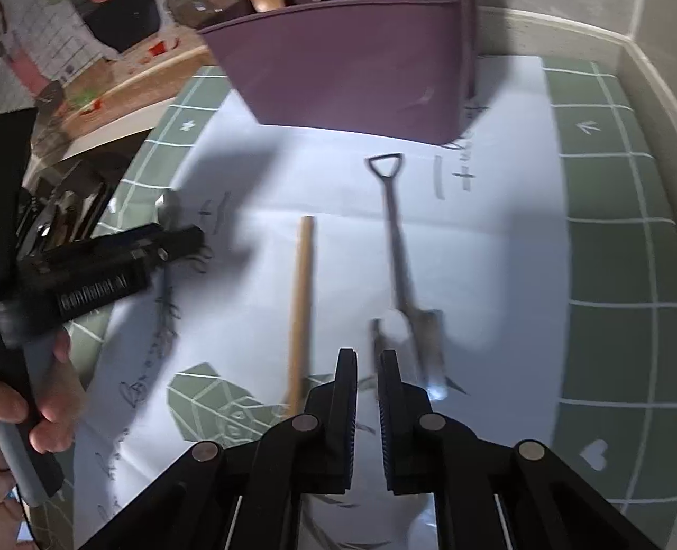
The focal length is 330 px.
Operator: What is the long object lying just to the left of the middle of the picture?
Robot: It is a thin, straight, light brown stick.
Operator: How far is the purple caddy seen at (357, 70) from where the picture was taken? Roughly is fine.
Robot: Approximately 16 centimeters
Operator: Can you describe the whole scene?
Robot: A robotic gripper with black jaws points at a white and green patterned cloth, where a small shovel-shaped utensil and a thin tan rod are lying. A purple container stands at the far end, and a hand holds a black device on the left. More utensils and some clutter can be seen in the background on the left.
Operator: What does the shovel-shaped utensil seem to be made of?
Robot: It seems to be made of shiny, silvery metal.
Operator: Estimate depth: the point seen at (404, 276). Roughly is fine.
Robot: Approximately 16 centimeters
